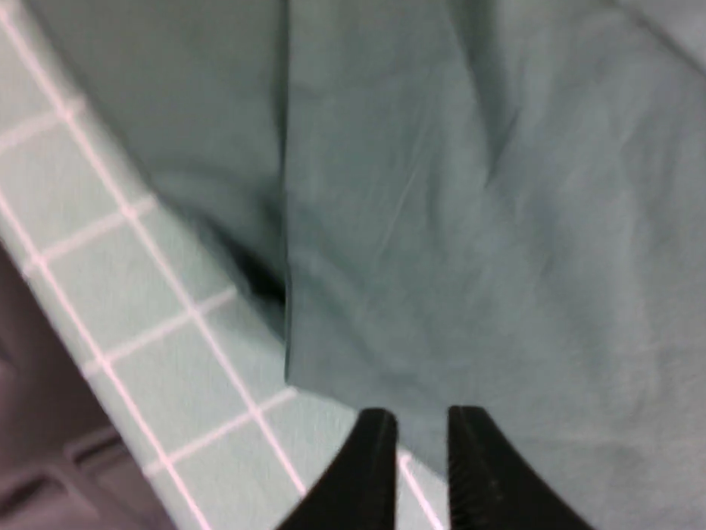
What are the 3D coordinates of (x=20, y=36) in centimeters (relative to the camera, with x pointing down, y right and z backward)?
(-9.0, -13.1, -28.4)

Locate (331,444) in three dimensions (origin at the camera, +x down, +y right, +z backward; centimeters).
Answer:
(7.5, -0.9, -28.6)

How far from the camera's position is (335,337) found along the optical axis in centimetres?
27.2

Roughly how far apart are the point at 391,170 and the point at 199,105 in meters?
0.081

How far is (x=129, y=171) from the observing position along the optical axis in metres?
0.284

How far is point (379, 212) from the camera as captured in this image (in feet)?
0.916

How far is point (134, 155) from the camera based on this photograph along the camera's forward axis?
282mm

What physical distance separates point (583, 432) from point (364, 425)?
7.99 inches

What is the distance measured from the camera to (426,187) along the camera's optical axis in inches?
11.04

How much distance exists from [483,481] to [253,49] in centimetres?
23.5

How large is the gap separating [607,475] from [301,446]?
0.128 m

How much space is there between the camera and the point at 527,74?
0.920ft

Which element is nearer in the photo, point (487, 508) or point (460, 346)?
point (487, 508)

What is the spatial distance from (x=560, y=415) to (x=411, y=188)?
4.42 inches

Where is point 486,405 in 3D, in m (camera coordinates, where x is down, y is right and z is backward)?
(0.058, 0.055, -0.278)

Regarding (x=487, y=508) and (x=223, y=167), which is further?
(x=223, y=167)

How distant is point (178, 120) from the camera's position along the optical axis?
0.927ft

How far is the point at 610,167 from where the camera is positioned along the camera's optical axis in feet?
0.917

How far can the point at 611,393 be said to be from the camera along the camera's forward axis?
0.916ft

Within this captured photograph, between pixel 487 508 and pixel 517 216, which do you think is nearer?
pixel 487 508

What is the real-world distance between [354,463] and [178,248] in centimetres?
20.6
